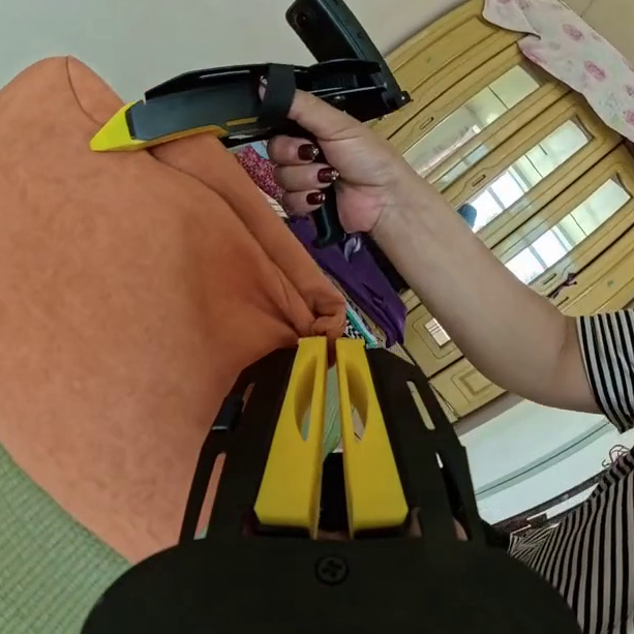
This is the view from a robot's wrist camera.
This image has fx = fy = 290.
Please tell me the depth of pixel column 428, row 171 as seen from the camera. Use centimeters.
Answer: 129.4 cm.
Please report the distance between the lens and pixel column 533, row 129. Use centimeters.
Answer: 107.1 cm.
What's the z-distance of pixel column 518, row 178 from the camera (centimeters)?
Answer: 117.9 cm.
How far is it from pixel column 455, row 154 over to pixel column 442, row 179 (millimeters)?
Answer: 152 mm.
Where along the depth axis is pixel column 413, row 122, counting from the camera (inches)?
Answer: 48.8 in.
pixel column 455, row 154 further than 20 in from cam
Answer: Yes.
